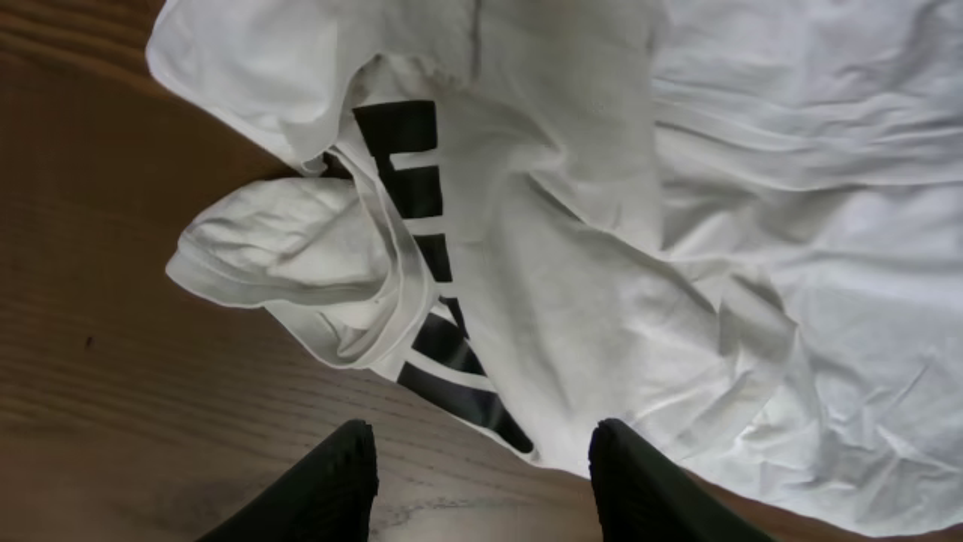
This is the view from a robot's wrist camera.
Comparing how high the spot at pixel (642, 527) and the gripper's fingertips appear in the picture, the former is lower.
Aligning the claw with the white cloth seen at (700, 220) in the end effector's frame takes 5 inches to the right and 1 inch down.
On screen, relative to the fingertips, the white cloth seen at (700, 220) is higher.
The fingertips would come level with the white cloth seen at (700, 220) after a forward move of 8 inches.
